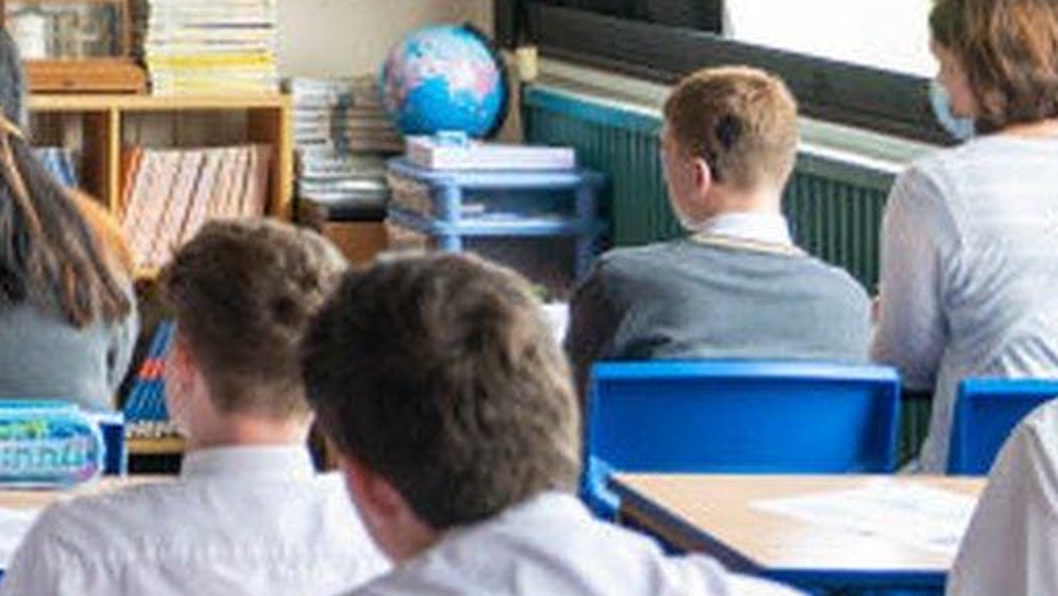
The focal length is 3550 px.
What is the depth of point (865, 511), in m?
4.957
